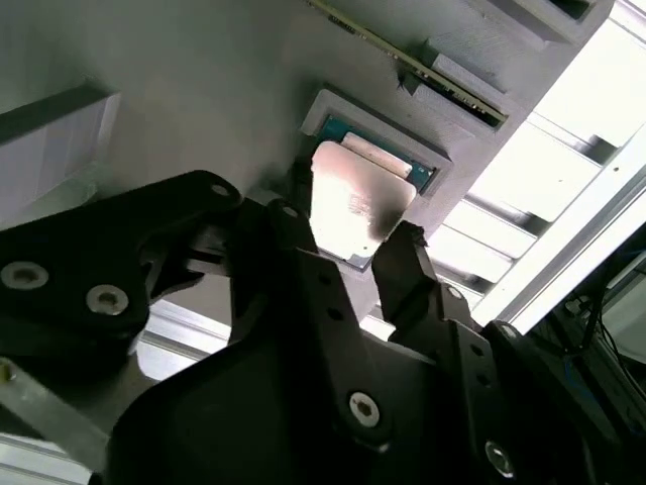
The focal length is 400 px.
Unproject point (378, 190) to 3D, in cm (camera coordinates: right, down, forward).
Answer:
(2.2, -1.9, 15.4)

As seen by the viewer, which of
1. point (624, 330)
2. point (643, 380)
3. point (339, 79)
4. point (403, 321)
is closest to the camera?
point (403, 321)

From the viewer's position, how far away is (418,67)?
120 mm

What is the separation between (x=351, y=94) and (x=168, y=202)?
8.7 cm

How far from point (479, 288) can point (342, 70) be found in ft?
0.426

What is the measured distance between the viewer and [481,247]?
0.192 metres

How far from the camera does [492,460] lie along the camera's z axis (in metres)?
0.064

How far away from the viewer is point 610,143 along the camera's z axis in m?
0.163

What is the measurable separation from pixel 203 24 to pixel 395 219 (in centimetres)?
10.0

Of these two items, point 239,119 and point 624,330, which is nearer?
point 239,119

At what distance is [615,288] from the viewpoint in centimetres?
105.4

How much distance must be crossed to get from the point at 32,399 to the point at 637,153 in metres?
0.212

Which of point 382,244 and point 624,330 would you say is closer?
point 382,244

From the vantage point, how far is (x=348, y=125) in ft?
0.479

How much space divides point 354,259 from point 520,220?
0.265 ft

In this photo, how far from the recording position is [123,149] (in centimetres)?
16.6

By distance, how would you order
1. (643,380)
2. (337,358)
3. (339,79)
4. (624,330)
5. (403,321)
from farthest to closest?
(643,380), (624,330), (339,79), (403,321), (337,358)

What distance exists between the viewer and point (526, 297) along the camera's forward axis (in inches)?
8.13

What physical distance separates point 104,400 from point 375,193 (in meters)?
0.117

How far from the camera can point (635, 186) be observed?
17.2cm

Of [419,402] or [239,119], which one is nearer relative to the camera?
[419,402]

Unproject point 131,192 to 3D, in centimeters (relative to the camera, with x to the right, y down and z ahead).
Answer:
(-4.4, -1.1, 9.2)

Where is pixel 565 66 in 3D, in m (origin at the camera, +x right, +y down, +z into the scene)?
(0.088, -0.062, 0.142)
